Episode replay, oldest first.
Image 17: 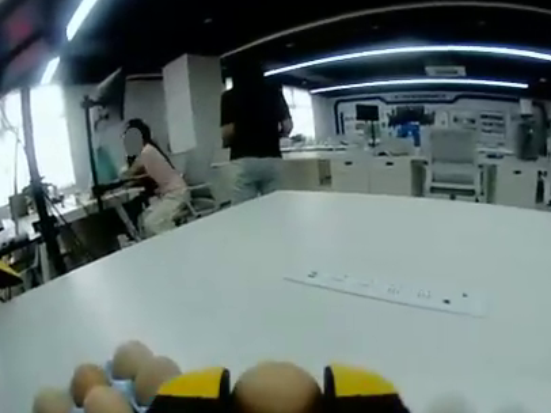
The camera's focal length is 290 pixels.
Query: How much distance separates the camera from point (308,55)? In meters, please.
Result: 4.743 meters
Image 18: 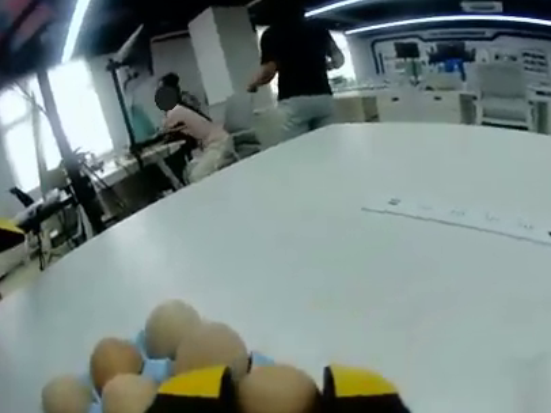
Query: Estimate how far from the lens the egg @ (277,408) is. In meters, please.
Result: 0.080 meters
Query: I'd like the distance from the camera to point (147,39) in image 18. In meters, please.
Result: 1.327 meters
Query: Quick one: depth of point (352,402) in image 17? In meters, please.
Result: 0.069 meters
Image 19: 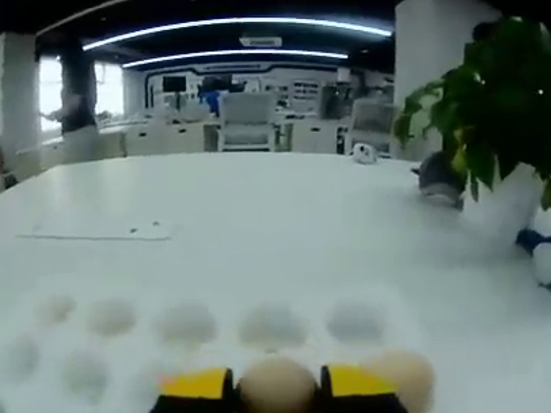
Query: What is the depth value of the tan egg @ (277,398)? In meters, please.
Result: 0.084 meters
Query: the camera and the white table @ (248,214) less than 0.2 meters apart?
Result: No
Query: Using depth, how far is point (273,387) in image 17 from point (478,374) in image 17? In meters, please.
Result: 0.221 meters
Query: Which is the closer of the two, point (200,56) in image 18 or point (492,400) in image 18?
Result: Point (492,400) in image 18
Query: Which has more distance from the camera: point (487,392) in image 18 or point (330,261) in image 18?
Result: Point (330,261) in image 18
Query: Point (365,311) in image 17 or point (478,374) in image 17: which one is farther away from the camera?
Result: Point (365,311) in image 17
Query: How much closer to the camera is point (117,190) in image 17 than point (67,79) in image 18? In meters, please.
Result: 1.199 meters
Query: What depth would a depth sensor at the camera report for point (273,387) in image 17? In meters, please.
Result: 0.086 meters
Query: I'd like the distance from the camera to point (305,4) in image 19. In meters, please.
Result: 3.670 meters
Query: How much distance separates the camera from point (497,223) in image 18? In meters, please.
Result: 0.235 meters
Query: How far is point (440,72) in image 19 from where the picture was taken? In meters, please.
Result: 2.261 meters
